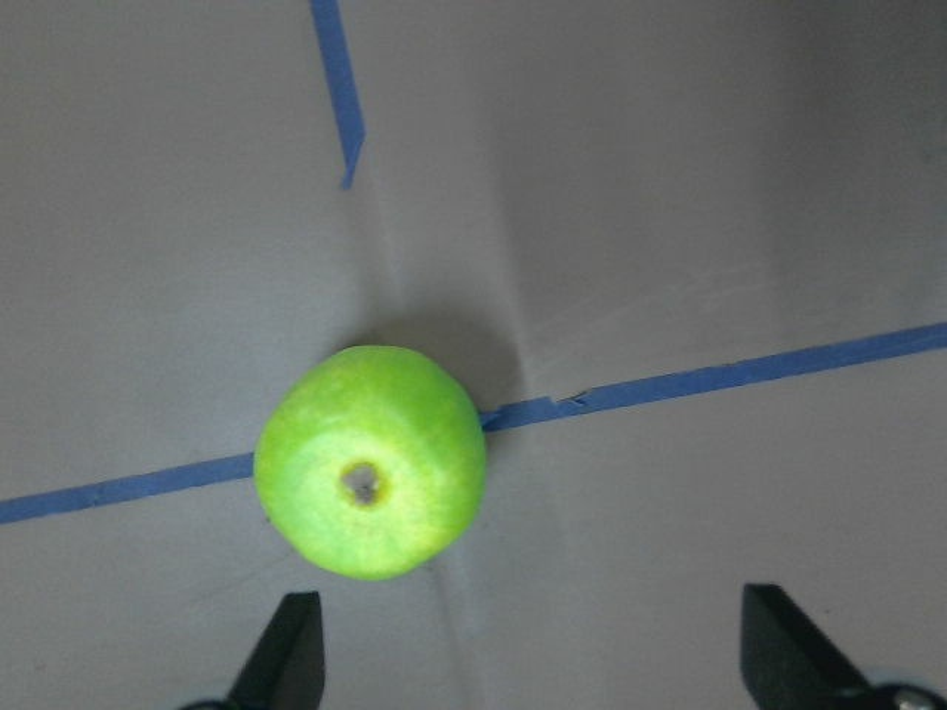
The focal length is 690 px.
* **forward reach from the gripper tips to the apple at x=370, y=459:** 5.4 centimetres
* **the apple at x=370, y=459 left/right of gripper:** left
